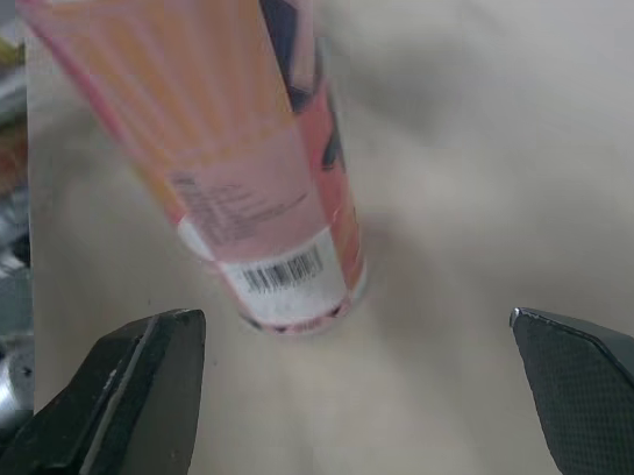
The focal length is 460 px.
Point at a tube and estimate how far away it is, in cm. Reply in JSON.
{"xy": [250, 150], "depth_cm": 10.9}
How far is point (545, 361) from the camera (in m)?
0.088
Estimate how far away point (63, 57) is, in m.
0.094
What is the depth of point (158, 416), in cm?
6.7
